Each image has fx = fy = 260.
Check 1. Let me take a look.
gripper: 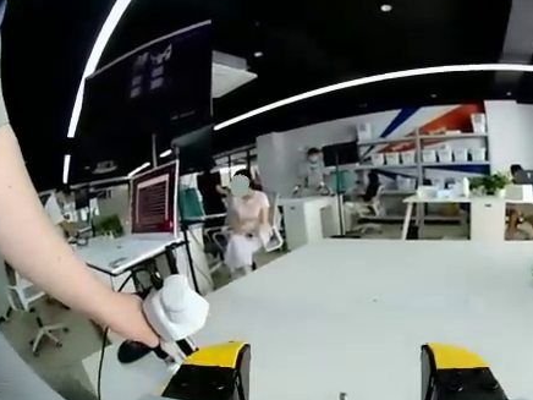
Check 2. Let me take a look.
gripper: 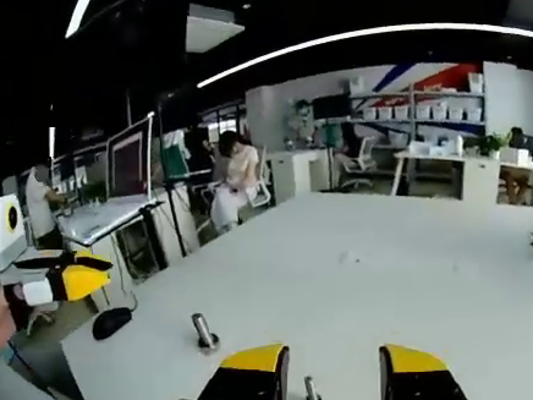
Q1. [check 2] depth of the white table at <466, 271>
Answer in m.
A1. The white table at <466, 271> lies at roughly 0.40 m from the camera.

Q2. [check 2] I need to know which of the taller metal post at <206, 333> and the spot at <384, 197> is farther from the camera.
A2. From the camera's viewpoint, the farther of the taller metal post at <206, 333> and the spot at <384, 197> is the spot at <384, 197>.

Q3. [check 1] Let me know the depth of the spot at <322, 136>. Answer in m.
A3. Looking through the camera, the spot at <322, 136> is about 6.27 m away.

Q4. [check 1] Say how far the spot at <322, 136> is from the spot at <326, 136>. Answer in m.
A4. The vector from the spot at <322, 136> to the spot at <326, 136> has a length of 0.10 m.

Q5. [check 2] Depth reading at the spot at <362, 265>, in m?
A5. The estimated depth of the spot at <362, 265> from the camera is 0.52 m.

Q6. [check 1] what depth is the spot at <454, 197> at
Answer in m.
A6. The scene depth at the spot at <454, 197> is 2.49 m.

